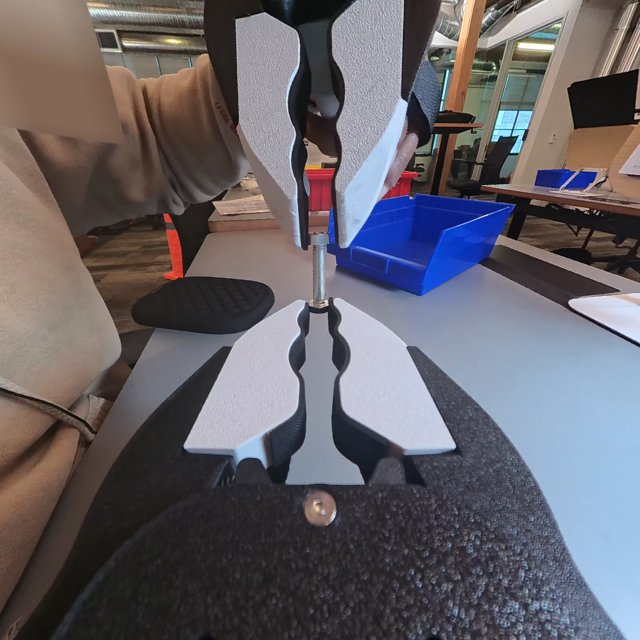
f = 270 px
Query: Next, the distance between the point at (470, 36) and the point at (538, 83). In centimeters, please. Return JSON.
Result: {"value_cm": 175.7}
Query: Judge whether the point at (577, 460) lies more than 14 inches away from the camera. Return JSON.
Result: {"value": false}
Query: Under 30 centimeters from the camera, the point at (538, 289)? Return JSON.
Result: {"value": false}
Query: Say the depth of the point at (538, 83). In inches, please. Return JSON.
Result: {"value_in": 167.2}
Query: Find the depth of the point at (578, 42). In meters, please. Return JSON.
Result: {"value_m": 3.529}
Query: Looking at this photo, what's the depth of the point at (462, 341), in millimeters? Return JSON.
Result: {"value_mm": 313}
